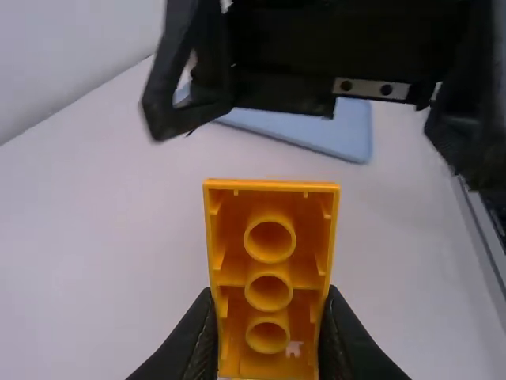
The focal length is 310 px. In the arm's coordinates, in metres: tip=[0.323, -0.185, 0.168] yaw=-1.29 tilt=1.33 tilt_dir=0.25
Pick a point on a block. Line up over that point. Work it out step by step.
Block: pixel (270, 272)
Spot straight below the gripper: (261, 305)
Offset right in the picture ≈ 0.000 m
Offset up in the picture ≈ -0.003 m
Picture right, in the arm's axes = (cos(yaw), sin(yaw)) = (cos(-1.29), sin(-1.29)) = (0.277, -0.961)
Picture up, in the arm's axes = (-sin(yaw), cos(yaw)) = (0.961, 0.277)
Move = offset right × picture right + offset up × picture up = 0.000 × (0.277, -0.961) + (-0.003) × (0.961, 0.277) = (-0.003, -0.001) m
Target = tip + move = (0.323, -0.185) + (-0.003, -0.001) = (0.320, -0.186) m
Distance to move = √((-0.003)² + (-0.001)²) = 0.003 m
Lined up before moving (within 0.02 m)? 0.003 < 0.02, so yes
